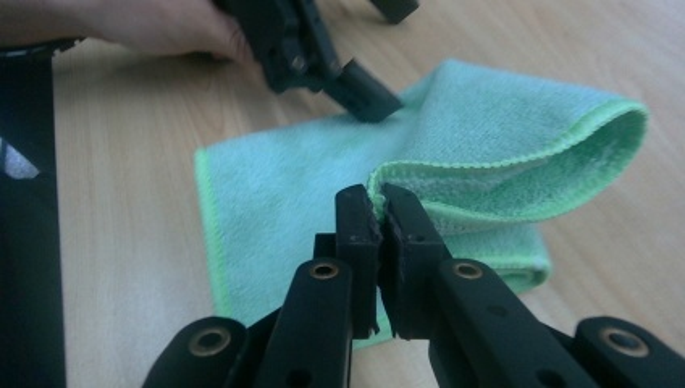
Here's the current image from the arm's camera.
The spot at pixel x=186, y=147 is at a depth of 21.2 cm.
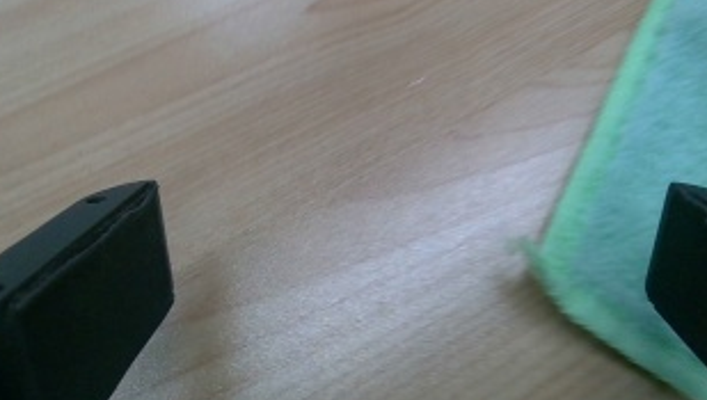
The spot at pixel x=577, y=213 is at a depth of 11.3 cm.
